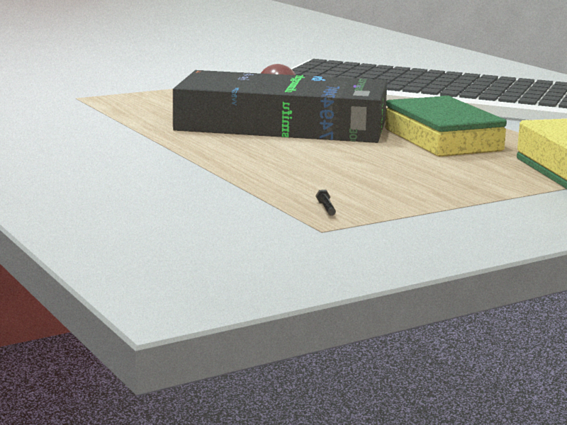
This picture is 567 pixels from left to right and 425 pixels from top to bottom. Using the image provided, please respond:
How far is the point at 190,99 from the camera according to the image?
1.01m

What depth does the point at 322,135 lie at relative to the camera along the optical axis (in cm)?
100.6

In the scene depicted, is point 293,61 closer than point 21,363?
Yes

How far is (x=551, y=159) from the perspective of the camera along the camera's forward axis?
0.90 metres

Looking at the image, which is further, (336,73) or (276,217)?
(336,73)

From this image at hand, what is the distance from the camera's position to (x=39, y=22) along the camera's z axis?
1584 millimetres

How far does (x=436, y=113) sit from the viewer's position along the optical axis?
992 mm

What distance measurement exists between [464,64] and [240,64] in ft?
0.87

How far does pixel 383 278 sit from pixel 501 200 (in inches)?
7.53

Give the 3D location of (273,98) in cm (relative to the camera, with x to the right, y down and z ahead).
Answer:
(-0.9, -9.9, 100.3)

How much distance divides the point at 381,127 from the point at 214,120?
14.9 cm

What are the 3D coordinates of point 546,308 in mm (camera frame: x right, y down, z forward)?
(603, 221, 2654)

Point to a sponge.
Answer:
[445,125]

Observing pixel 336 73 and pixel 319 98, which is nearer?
pixel 319 98

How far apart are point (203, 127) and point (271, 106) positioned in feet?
0.21

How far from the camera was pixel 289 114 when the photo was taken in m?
1.00

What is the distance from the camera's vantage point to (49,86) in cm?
119.5

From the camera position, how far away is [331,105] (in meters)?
1.00
